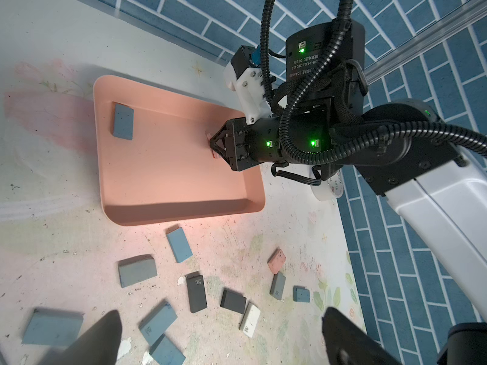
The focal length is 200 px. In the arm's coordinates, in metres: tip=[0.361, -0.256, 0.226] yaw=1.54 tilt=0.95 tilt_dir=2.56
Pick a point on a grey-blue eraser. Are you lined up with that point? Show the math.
Grey-blue eraser: at (53, 328)
Spot straight below the gripper: (123, 282)
Error right in the image ~ -0.063 m
Error up in the image ~ -0.040 m
Image right, in the arm's axes = (cos(yaw), sin(yaw)) = (cos(1.54), sin(1.54)) = (0.031, 1.000)
Image up, in the arm's axes = (-sin(yaw), cos(yaw)) = (-1.000, 0.031)
Move = error right * image right + error up * image up = -0.063 * (0.031, 1.000) + (-0.040) * (-1.000, 0.031) = (0.038, -0.064) m
New position = tip + move = (0.361, -0.256) + (0.038, -0.064) = (0.399, -0.320) m
Distance to move = sqrt(0.038**2 + (-0.064)**2) = 0.074 m
Lined up (within 0.02 m)? 0.074 >= 0.02, so no
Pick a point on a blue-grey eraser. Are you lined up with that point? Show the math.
Blue-grey eraser: at (162, 316)
Spot straight below the gripper: (123, 282)
Error right in the image ~ 0.053 m
Error up in the image ~ -0.042 m
Image right, in the arm's axes = (cos(yaw), sin(yaw)) = (cos(1.54), sin(1.54)) = (0.031, 1.000)
Image up, in the arm's axes = (-sin(yaw), cos(yaw)) = (-1.000, 0.031)
Move = error right * image right + error up * image up = 0.053 * (0.031, 1.000) + (-0.042) * (-1.000, 0.031) = (0.044, 0.052) m
New position = tip + move = (0.361, -0.256) + (0.044, 0.052) = (0.405, -0.204) m
Distance to move = sqrt(0.044**2 + 0.052**2) = 0.068 m
Lined up (within 0.02 m)? 0.068 >= 0.02, so no
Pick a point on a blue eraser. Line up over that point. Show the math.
Blue eraser: at (176, 237)
Spot straight below the gripper: (123, 282)
Error right in the image ~ 0.065 m
Error up in the image ~ 0.054 m
Image right, in the arm's axes = (cos(yaw), sin(yaw)) = (cos(1.54), sin(1.54)) = (0.031, 1.000)
Image up, in the arm's axes = (-sin(yaw), cos(yaw)) = (-1.000, 0.031)
Move = error right * image right + error up * image up = 0.065 * (0.031, 1.000) + 0.054 * (-1.000, 0.031) = (-0.052, 0.067) m
New position = tip + move = (0.361, -0.256) + (-0.052, 0.067) = (0.309, -0.189) m
Distance to move = sqrt((-0.052)**2 + 0.067**2) = 0.085 m
Lined up before the move (within 0.02 m)? 0.085 >= 0.02, so no
